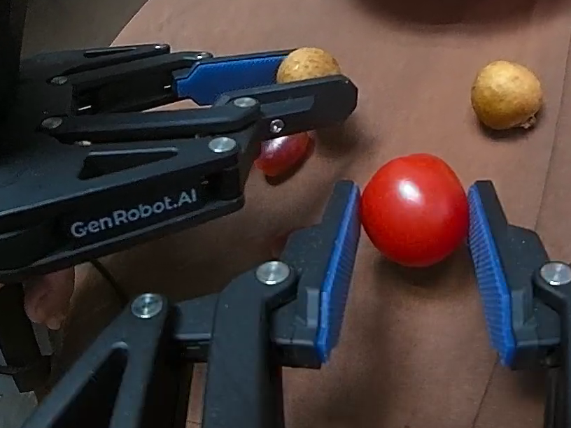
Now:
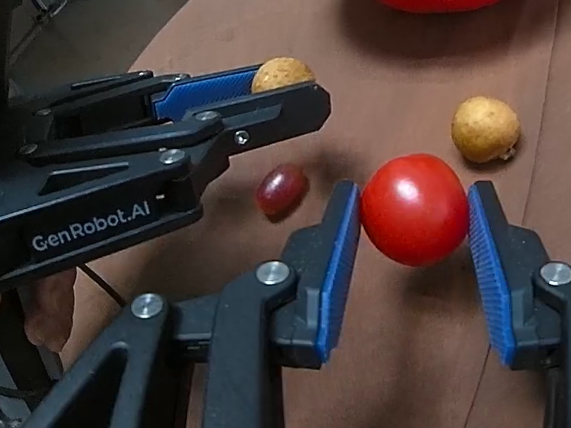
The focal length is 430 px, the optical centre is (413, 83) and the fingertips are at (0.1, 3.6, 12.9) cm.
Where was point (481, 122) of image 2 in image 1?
[504, 86]
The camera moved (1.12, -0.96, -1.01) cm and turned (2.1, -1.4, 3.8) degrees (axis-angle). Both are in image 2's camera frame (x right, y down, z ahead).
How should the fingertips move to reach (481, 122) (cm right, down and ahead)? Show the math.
Match in image 1: (504, 86)
Lens distortion: small
With the camera's turn undone = (504, 86) rotated by (-2.1, 1.4, -3.8) degrees = (516, 95)
Parallax in x = 516 − 481 = 35 px
Pixels from centre = 516 − 413 = 103 px
Depth = (focal length × move right − pixels from centre × move ahead) / parallax = (430 × 1.12 − 103 × (-1.01)) / 35 = (481.6 − (-104.03)) / 35 = 585.63 / 35 = 16.7 cm
Right of the camera = (x − centre x) × depth / focal length = (481 − 413) × 16.7 / 430 = 2.6 cm
Down from the camera = (y − centre y) × depth / focal length = (122 − 83) × 16.7 / 430 = 1.5 cm
Offset = (right, down, depth) − fingertips = (2.6, 1.5, 16.7) − (0.1, 3.6, 12.9) = (2.5, -2.1, 3.8) cm
Is that point where the fingertips would close? no
